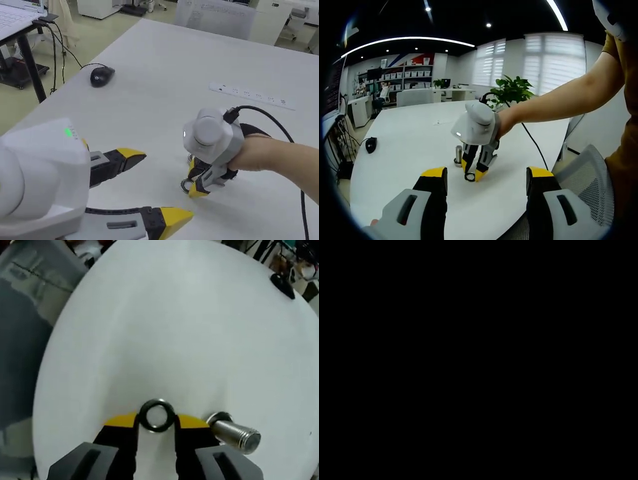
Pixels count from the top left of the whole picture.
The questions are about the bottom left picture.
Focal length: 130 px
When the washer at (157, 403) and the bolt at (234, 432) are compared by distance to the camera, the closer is the bolt.
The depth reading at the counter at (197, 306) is 0.16 m.
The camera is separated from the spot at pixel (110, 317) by 0.15 m.
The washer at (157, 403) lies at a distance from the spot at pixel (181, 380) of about 0.03 m.
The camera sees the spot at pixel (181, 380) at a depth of 0.13 m.
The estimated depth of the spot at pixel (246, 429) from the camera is 0.07 m.
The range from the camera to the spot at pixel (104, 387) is 0.13 m.
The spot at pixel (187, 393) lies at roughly 0.13 m from the camera.
